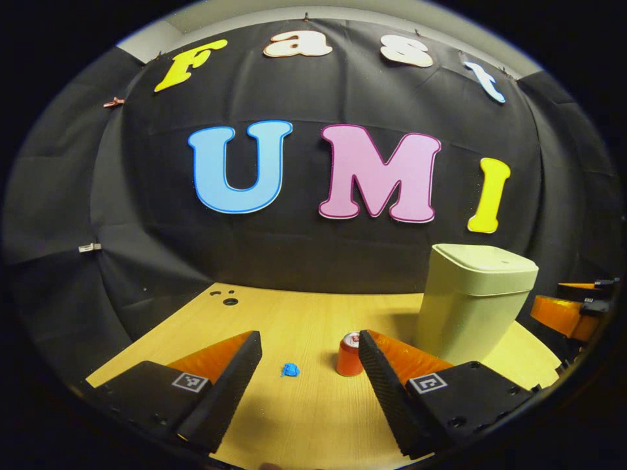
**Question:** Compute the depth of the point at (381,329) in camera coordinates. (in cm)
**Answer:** Approximately 51.0 centimetres.

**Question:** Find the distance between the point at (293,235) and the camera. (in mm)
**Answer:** 640 millimetres.

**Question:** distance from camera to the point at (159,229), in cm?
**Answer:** The camera is 62.9 centimetres from the point at (159,229).

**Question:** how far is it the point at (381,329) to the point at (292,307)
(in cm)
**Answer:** ~28.7 centimetres

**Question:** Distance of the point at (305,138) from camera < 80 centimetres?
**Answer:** yes

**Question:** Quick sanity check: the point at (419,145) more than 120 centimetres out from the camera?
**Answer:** no

